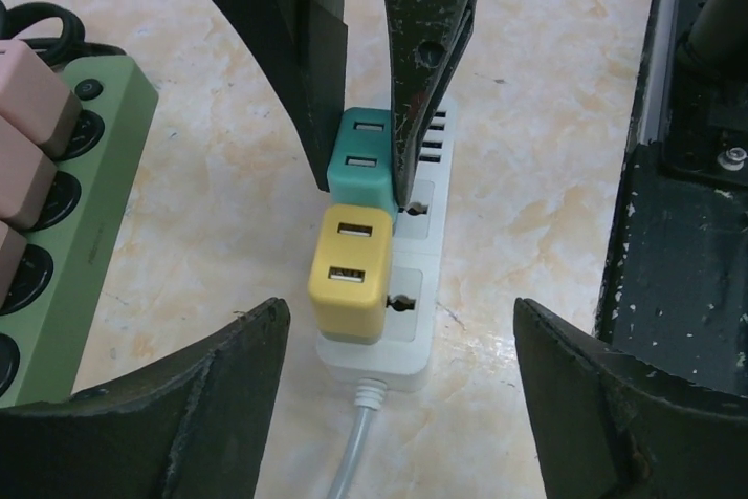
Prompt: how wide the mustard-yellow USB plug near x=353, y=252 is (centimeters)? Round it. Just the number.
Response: 3

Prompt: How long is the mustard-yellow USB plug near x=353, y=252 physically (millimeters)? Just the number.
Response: 52

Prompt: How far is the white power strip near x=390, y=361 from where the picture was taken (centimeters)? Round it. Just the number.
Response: 18

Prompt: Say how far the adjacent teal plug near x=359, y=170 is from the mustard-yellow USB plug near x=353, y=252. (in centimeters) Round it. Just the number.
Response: 4

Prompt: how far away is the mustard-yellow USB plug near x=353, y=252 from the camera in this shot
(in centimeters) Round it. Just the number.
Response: 16

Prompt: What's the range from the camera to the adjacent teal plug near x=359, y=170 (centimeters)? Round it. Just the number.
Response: 17

